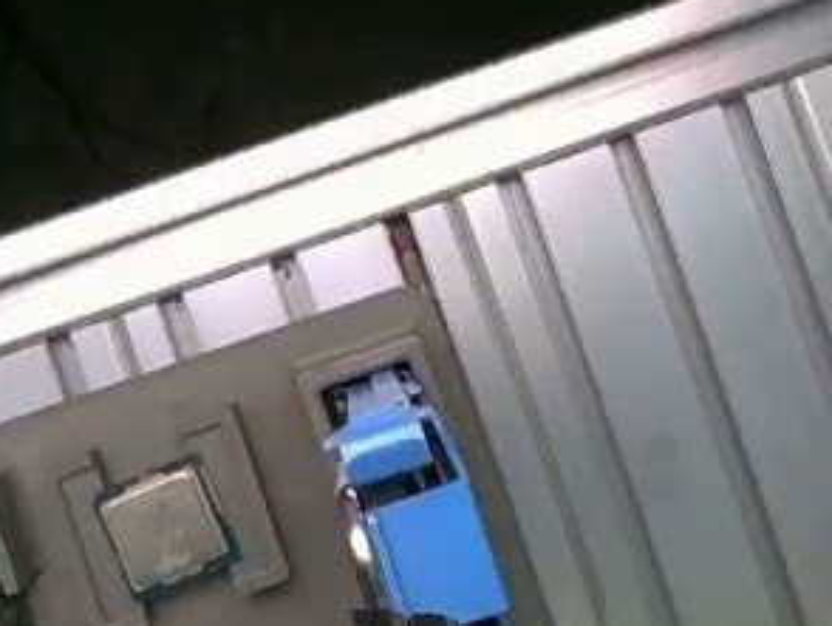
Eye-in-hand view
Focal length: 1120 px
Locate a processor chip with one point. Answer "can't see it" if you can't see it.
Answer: x=157, y=531
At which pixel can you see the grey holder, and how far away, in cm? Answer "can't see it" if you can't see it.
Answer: x=247, y=383, 37 cm
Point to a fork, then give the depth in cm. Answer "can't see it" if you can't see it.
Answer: can't see it
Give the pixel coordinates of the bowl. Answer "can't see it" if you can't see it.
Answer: can't see it
